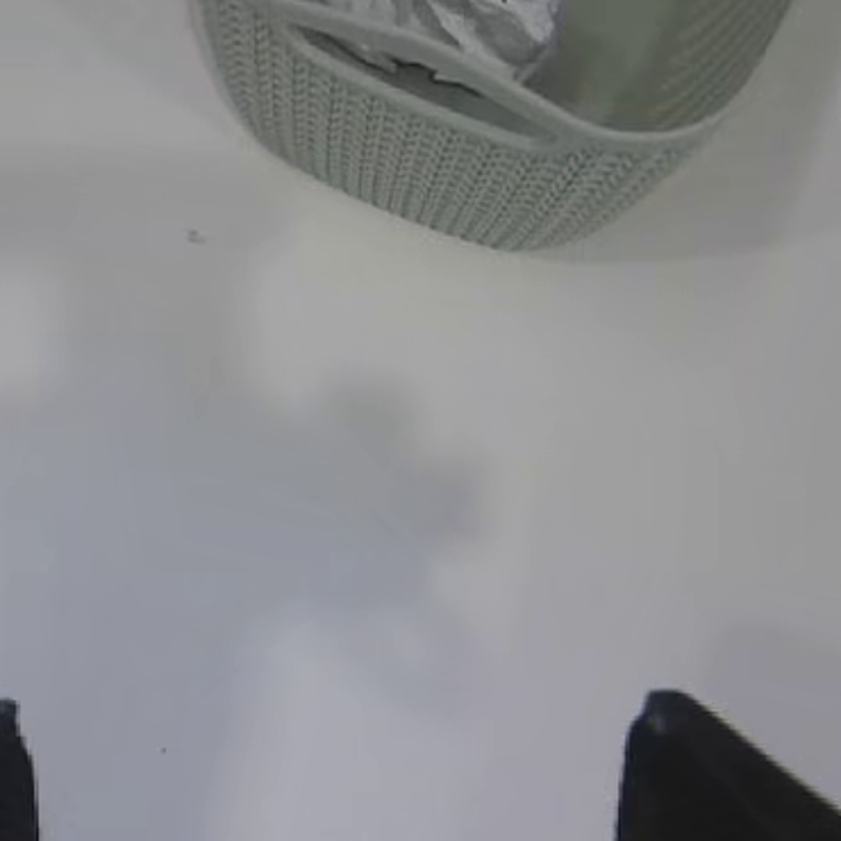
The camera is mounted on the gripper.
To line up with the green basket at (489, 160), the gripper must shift right.
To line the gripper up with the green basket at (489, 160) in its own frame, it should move 5 cm right and 3 cm up.
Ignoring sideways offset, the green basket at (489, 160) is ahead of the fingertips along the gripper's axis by 19 cm.
